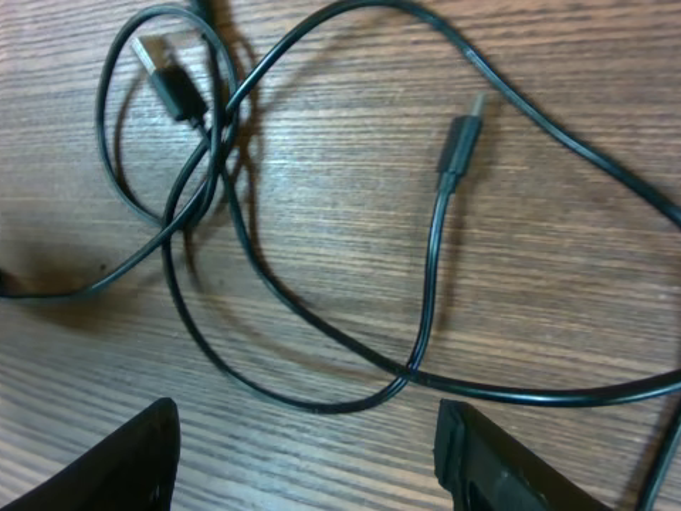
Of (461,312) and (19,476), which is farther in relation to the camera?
(19,476)

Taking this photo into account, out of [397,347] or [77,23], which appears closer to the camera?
[397,347]

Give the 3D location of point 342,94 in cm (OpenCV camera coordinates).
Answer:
(0.1, -5.0, 14.4)

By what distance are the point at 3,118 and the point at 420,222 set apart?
0.641ft

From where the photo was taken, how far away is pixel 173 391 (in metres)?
0.176

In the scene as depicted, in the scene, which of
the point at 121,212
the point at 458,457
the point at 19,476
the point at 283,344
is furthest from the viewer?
the point at 19,476

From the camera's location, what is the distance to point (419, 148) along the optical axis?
0.450 ft

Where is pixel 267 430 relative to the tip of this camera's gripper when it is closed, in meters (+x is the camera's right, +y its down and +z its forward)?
(-0.020, 0.028, 0.067)

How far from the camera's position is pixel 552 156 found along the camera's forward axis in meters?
0.125

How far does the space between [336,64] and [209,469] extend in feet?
0.500

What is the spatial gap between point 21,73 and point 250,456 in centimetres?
19.0

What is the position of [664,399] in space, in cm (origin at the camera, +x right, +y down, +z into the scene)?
(8.2, 3.7, 12.1)

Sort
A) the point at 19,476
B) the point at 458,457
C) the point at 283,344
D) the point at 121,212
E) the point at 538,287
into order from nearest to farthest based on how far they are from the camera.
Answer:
the point at 458,457
the point at 538,287
the point at 283,344
the point at 121,212
the point at 19,476

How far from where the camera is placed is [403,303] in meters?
0.142

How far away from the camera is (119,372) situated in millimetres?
185

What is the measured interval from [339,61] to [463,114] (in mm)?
42

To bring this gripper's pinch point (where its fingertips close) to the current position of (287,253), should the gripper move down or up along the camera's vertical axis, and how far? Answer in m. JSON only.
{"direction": "up", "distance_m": 0.035}

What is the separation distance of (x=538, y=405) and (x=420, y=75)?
9.9cm

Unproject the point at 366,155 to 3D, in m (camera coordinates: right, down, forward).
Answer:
(0.008, -0.031, 0.143)

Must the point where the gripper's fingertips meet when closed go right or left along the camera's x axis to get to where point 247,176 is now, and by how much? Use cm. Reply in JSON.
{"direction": "left", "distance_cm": 2.7}

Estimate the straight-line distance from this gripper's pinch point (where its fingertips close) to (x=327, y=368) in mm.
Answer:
58

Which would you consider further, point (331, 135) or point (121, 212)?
point (121, 212)

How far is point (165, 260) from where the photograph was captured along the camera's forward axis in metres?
0.169

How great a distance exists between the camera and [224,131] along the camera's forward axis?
0.158m

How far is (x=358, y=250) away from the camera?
146 millimetres

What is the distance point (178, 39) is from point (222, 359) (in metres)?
0.118

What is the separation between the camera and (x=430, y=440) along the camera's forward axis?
14.2 cm
